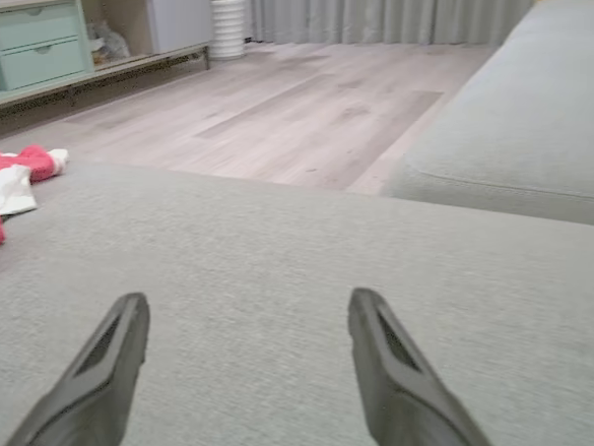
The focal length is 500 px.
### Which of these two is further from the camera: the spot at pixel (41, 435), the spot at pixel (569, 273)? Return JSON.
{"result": "spot at pixel (569, 273)"}

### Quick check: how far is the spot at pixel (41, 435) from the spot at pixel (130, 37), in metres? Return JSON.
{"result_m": 2.97}

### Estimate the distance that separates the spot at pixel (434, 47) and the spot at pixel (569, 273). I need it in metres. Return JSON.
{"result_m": 3.40}

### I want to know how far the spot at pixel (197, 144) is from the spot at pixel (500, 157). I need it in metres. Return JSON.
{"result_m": 1.37}

